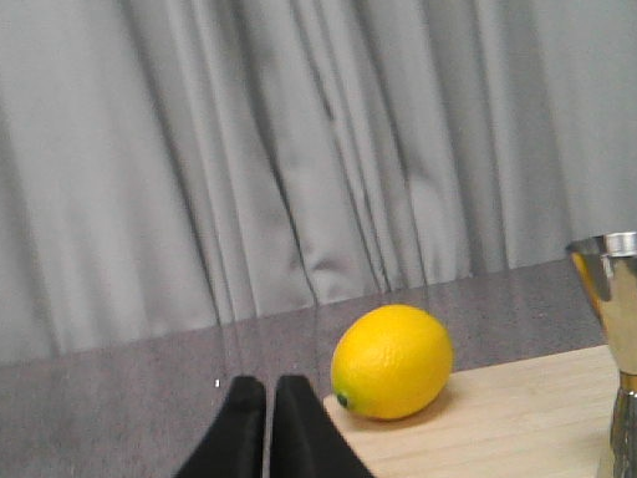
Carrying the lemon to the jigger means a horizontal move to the right in the frame.
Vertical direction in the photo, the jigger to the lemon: down.
